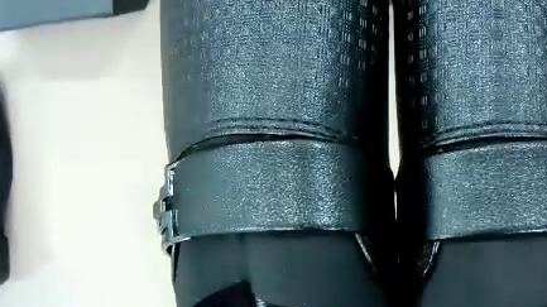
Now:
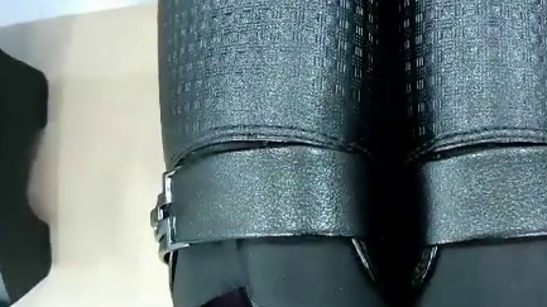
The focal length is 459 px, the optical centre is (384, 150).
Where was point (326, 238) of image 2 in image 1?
moved
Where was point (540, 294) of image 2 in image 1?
moved
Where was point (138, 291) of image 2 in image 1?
hidden
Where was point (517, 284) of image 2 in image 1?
moved
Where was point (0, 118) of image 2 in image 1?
out of view
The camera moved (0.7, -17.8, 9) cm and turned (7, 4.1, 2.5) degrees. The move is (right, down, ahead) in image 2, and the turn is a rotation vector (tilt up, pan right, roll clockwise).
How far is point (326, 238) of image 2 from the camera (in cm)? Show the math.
Match in image 1: it moved, so can't triangulate
Depth by eye ≈ 10.3 cm
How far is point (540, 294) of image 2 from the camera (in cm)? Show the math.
Match in image 1: it moved, so can't triangulate
Depth by eye ≈ 9.5 cm
